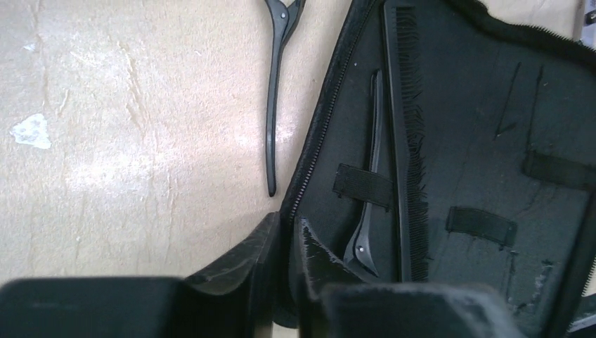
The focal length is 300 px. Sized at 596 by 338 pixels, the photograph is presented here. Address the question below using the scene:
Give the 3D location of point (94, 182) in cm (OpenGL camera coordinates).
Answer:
(-10.8, -0.6, -15.5)

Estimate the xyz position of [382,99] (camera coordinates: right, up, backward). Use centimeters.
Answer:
(4.6, 4.1, -17.3)

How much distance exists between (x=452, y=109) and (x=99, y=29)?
8.10 inches

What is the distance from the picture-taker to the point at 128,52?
157mm

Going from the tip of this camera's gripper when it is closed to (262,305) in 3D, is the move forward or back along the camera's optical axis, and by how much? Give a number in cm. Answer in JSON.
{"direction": "back", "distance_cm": 5.6}

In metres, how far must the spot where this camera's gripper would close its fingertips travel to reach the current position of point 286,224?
0.008

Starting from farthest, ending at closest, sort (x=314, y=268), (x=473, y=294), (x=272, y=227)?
(x=272, y=227)
(x=314, y=268)
(x=473, y=294)

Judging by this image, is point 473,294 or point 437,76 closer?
point 473,294

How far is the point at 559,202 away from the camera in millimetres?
196

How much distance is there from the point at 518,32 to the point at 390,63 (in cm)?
9.6

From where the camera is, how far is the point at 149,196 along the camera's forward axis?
0.161 m

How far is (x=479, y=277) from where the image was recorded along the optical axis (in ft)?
0.625

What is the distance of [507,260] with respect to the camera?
7.59 inches

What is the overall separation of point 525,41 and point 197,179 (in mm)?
224

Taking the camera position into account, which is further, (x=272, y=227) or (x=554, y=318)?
(x=554, y=318)

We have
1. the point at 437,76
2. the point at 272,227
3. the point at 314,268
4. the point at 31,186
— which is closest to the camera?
the point at 314,268

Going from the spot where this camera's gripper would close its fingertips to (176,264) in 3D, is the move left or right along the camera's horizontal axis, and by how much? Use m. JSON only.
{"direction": "left", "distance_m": 0.061}

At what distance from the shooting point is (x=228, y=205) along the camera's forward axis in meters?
0.170

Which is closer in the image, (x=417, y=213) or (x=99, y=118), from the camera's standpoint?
(x=99, y=118)

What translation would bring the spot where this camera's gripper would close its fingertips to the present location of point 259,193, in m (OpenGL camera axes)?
(-0.017, 0.011, -0.025)

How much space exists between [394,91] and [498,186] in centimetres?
9.5

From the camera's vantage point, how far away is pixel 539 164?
196 millimetres

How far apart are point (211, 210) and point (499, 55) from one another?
0.206 metres

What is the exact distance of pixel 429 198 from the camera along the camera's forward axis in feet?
0.608

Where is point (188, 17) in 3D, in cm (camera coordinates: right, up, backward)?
(-6.2, 8.3, -16.3)

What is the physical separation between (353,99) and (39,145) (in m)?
0.164

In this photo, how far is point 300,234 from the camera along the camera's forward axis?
0.368 ft
